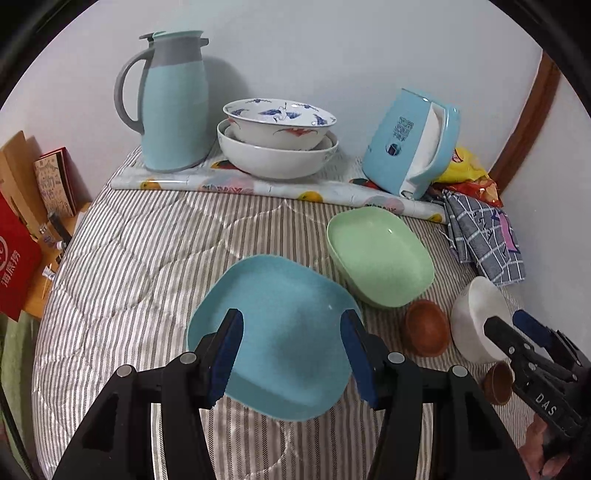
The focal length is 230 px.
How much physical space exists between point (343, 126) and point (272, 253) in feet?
1.103

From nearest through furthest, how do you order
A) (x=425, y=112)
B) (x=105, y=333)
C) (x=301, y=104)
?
1. (x=105, y=333)
2. (x=425, y=112)
3. (x=301, y=104)

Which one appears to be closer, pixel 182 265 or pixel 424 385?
pixel 424 385

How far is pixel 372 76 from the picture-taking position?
12.68 inches

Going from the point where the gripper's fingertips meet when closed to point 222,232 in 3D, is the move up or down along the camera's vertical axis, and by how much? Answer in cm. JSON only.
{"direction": "up", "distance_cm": 6.5}

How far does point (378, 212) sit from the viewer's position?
310 millimetres

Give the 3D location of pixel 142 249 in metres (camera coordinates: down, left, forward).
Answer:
(-0.009, 0.185, 0.238)

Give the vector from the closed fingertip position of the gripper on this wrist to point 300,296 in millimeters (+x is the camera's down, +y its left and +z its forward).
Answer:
(5, -8, 96)

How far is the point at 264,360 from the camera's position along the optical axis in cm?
18.6

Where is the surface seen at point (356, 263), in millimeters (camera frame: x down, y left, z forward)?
(9, -83, 283)

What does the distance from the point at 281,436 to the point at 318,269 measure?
0.615 ft

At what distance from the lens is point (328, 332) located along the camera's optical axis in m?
0.211

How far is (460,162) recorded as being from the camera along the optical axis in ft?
1.249

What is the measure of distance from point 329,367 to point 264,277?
0.110m

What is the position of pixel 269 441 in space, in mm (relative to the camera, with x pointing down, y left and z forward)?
(162, 19, 150)

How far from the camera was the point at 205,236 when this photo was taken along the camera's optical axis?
0.871 ft

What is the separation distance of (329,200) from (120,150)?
19.85 inches

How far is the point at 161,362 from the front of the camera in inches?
6.80

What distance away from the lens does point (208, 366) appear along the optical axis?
0.071 m

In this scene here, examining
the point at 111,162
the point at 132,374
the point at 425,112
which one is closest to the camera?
the point at 132,374

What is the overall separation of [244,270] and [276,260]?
0.033 meters

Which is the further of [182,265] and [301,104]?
[301,104]

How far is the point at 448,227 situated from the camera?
13.77 inches

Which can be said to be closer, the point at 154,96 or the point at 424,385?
the point at 424,385

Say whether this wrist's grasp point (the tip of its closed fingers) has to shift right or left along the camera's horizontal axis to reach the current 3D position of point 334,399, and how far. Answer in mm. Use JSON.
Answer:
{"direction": "right", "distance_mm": 34}

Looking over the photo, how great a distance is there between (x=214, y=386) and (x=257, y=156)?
266 millimetres

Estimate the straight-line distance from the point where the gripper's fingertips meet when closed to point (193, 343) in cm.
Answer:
9.1
